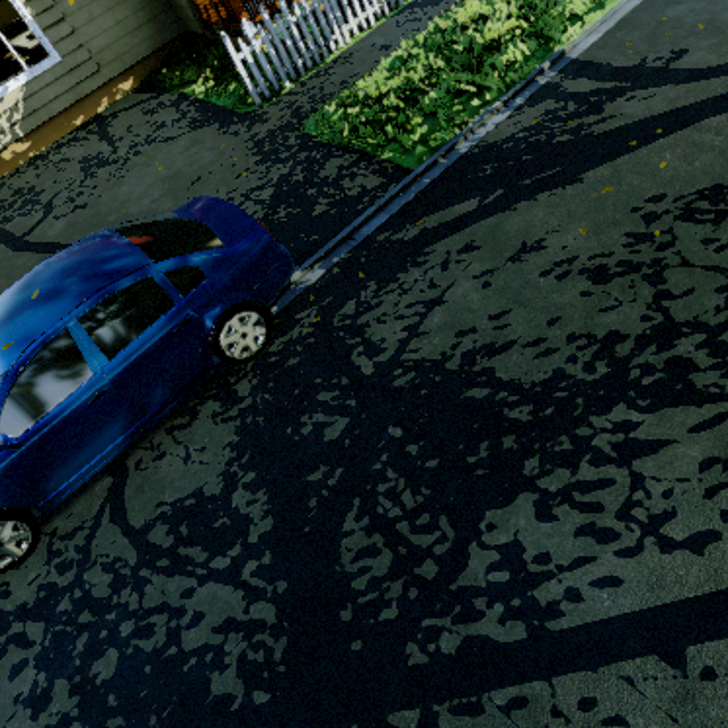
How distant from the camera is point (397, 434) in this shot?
5.08 m

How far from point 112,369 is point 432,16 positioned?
8.34 metres

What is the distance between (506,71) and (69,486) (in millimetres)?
7389

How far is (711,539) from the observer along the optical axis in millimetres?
3629

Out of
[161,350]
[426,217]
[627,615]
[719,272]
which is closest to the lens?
[627,615]

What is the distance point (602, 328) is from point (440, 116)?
4421 millimetres

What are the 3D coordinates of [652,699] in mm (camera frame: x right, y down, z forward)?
(1557, 1799, 3236)

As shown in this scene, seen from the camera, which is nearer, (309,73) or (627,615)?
(627,615)

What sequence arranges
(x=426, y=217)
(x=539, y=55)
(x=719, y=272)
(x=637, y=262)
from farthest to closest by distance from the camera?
(x=539, y=55) > (x=426, y=217) > (x=637, y=262) > (x=719, y=272)

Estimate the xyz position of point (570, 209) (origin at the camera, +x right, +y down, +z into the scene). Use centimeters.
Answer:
(208, -154, 609)

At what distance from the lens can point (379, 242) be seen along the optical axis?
6.97 metres

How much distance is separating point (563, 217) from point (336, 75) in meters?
5.83

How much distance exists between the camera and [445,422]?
4.97 m

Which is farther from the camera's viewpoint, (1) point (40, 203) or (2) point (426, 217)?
(1) point (40, 203)

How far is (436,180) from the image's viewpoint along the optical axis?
7.40 metres

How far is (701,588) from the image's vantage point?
11.4 ft

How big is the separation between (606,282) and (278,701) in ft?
13.5

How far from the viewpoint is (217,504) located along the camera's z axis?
533cm

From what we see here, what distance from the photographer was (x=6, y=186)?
12076 millimetres

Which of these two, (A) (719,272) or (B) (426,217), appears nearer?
(A) (719,272)

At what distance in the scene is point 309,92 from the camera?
1019 centimetres

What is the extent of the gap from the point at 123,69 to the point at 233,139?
494cm

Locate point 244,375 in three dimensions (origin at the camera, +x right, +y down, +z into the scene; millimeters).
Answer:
(-1161, 114, 6325)
